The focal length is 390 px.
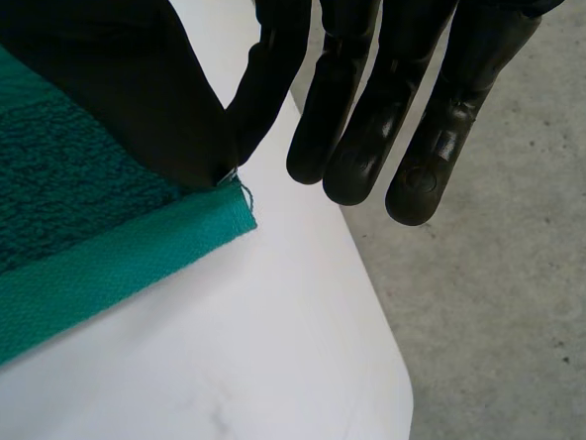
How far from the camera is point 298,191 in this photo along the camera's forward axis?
0.467 m

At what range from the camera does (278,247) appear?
37.6 cm

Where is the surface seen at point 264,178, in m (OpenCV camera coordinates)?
(-0.029, -0.042, 0.401)

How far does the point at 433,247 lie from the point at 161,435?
444mm

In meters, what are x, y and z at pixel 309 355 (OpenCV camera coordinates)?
(0.015, 0.123, 0.356)

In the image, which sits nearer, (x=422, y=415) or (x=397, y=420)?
(x=397, y=420)

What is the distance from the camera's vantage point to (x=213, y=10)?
43.4 centimetres

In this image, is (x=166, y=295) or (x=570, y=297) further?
(x=570, y=297)

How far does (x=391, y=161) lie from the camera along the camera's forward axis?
0.547 meters

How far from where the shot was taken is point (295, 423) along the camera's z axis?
0.302m

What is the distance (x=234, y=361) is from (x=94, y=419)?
0.342 ft

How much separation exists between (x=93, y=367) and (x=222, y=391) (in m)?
0.091

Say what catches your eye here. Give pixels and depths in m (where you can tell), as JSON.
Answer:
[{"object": "grey concrete floor", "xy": [513, 306], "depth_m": 0.527}, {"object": "white table", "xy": [226, 366], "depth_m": 0.259}, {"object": "green towel", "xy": [67, 227]}]

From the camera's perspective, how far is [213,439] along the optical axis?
0.229m

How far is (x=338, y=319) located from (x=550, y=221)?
29.9 centimetres

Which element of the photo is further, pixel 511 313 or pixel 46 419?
pixel 511 313

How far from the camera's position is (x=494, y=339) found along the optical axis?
0.545m

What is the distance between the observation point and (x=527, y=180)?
1.602 feet
